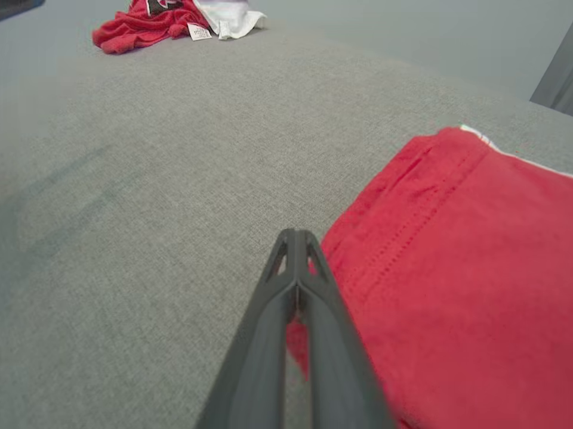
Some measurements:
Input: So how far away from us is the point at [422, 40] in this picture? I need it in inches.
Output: 22.2 in
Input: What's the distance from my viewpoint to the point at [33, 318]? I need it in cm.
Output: 15.1 cm
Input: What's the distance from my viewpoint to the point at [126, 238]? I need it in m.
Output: 0.173 m
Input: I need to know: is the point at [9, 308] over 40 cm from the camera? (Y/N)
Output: N
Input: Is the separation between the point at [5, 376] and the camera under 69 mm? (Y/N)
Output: N
